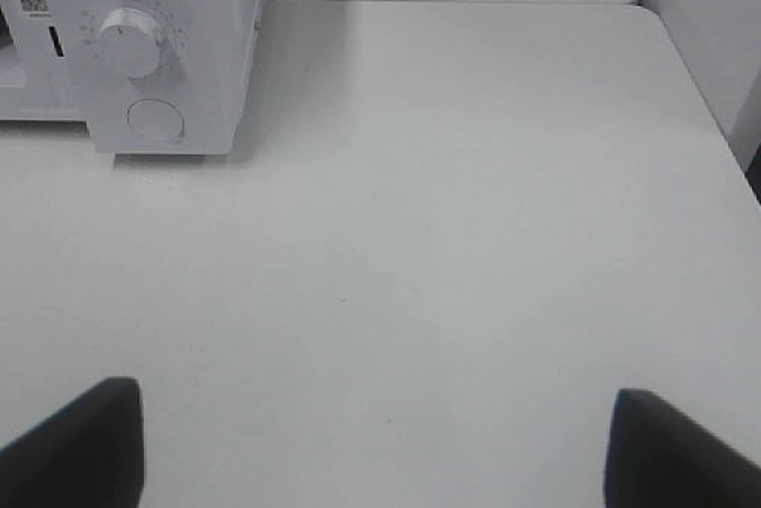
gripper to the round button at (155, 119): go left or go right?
Left for the round button at (155, 119).
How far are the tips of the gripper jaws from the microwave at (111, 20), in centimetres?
My estimate: 38.1 cm.
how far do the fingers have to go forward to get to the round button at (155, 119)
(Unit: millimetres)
That'd be 391 mm.
